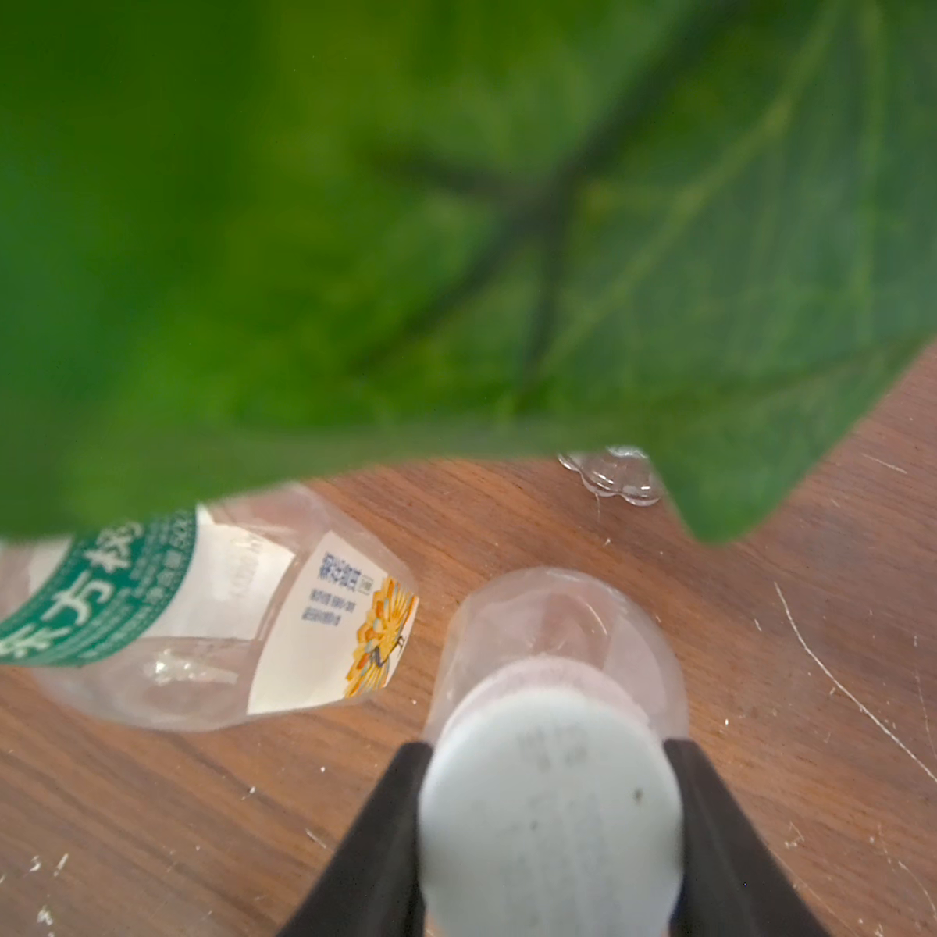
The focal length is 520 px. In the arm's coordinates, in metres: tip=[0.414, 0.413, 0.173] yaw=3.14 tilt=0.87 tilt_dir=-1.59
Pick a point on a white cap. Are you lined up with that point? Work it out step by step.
White cap: pixel (548, 810)
Spot straight below the gripper: (529, 771)
Offset right in the image ≈ 0.002 m
Offset up in the image ≈ -0.003 m
Image right, in the arm's axes = (cos(yaw), sin(yaw)) = (cos(3.14), sin(3.14)) = (-1.000, 0.002)
Image up, in the arm's axes = (-sin(yaw), cos(yaw)) = (-0.002, -1.000)
Move = offset right · image right + offset up · image up = 0.002 · (-1.000, 0.002) + (-0.003) · (-0.002, -1.000) = (-0.002, 0.003) m
New position = tip + move = (0.414, 0.413) + (-0.002, 0.003) = (0.412, 0.416) m
Distance to move = √((-0.002)² + 0.003²) = 0.004 m
Lined up (within 0.02 m)? 0.004 < 0.02, so yes
